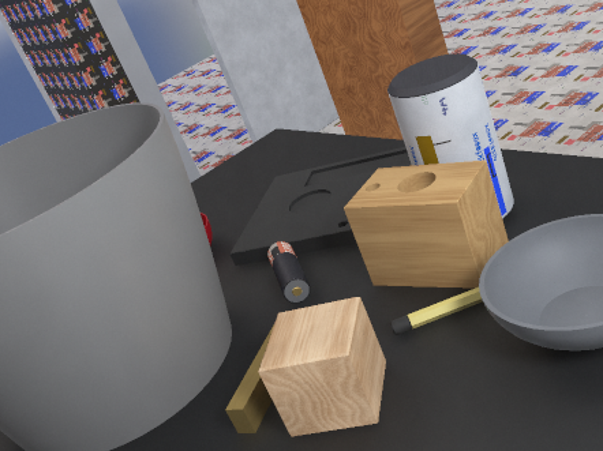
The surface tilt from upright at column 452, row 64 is 90°.
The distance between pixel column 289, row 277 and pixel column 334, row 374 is 16.2 centimeters.
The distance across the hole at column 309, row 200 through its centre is 4.1 centimeters.
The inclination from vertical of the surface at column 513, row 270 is 31°.
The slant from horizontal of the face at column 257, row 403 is 90°.
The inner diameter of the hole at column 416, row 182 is 2.8 centimeters.
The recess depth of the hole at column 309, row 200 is 0.3 centimeters.
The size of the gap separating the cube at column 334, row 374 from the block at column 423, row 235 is 7.8 centimeters.
